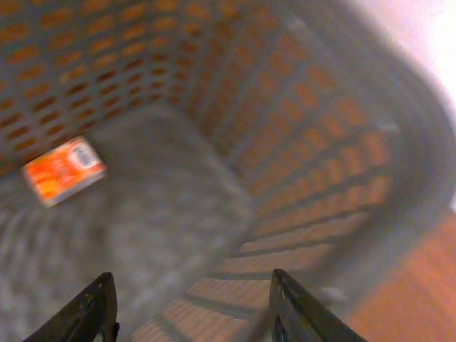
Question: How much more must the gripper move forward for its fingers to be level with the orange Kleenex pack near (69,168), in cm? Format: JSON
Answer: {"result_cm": 27.4}

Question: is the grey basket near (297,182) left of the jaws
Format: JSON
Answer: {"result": false}

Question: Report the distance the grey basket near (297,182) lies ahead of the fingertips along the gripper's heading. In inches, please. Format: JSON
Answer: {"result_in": 9.0}

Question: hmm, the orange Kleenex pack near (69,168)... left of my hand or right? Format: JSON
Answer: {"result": "left"}

